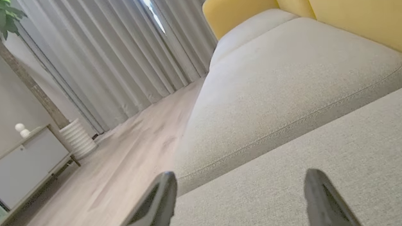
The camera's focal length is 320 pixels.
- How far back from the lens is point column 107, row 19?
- Point column 107, row 19 appears at a camera distance of 378 centimetres.
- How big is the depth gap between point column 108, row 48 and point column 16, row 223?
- In this image, point column 108, row 48 is behind point column 16, row 223 by roughly 128 centimetres.
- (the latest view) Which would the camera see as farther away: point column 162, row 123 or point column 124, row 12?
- Out of point column 162, row 123 and point column 124, row 12, the one further from the camera is point column 124, row 12.
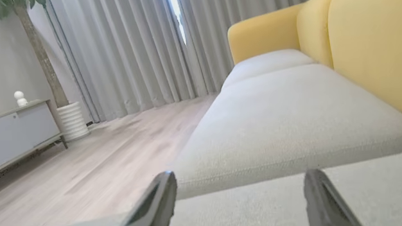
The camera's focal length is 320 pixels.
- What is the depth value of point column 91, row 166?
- The camera is separated from point column 91, row 166 by 227 centimetres.
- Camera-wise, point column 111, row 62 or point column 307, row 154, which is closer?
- Comparing point column 111, row 62 and point column 307, row 154, the smaller distance from the camera belongs to point column 307, row 154.
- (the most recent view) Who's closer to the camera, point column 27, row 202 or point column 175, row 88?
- When point column 27, row 202 and point column 175, row 88 are compared by distance to the camera, the closer is point column 27, row 202.
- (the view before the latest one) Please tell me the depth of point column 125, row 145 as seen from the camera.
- The distance between the camera and point column 125, row 145 comes out to 288 centimetres.
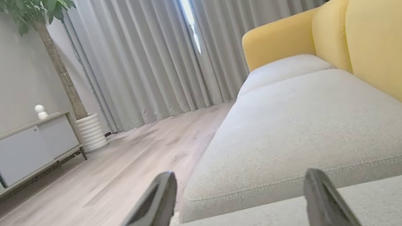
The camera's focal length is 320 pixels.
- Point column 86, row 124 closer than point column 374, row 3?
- no
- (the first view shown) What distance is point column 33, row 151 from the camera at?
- From the lens, point column 33, row 151 is about 274 centimetres away.
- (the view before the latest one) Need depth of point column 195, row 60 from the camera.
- The distance between the lens and point column 195, row 60 is 381 centimetres.
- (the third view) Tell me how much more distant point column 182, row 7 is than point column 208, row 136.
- Taking point column 208, row 136 as the reference, point column 182, row 7 is farther away by 126 centimetres.
